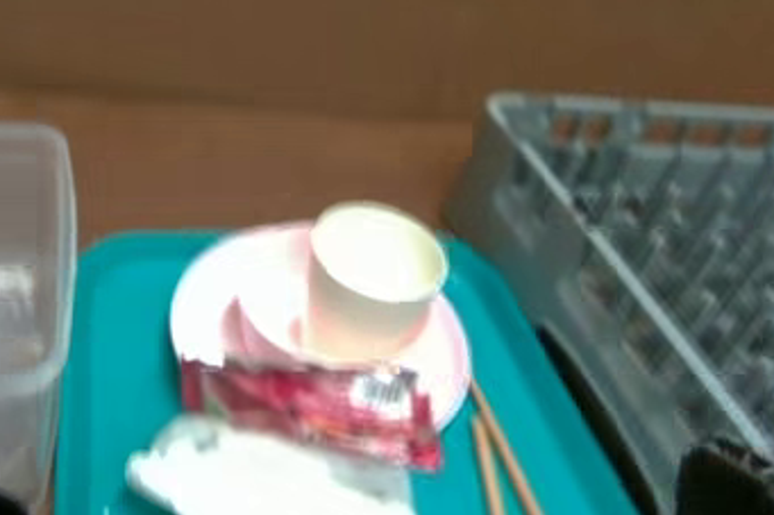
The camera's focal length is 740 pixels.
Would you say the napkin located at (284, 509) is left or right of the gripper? left
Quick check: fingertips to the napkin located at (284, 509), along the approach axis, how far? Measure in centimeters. approximately 17.5 cm
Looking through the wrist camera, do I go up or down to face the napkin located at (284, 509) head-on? down
